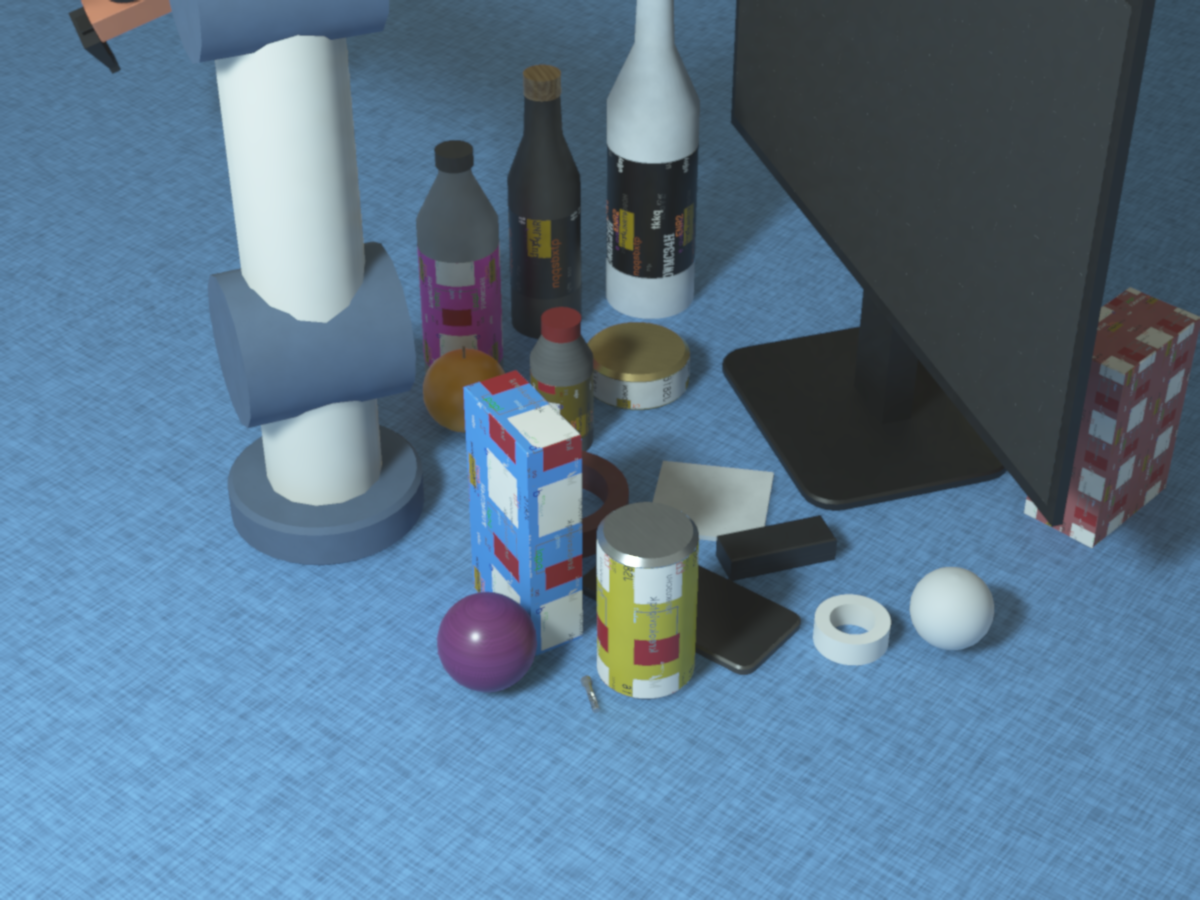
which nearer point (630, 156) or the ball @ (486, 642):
ball @ (486, 642)
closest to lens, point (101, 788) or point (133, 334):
point (101, 788)
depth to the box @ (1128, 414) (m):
1.4
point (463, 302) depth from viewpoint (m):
1.6
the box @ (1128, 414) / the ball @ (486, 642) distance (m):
0.5
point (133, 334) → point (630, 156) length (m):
0.4
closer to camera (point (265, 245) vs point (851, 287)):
point (265, 245)
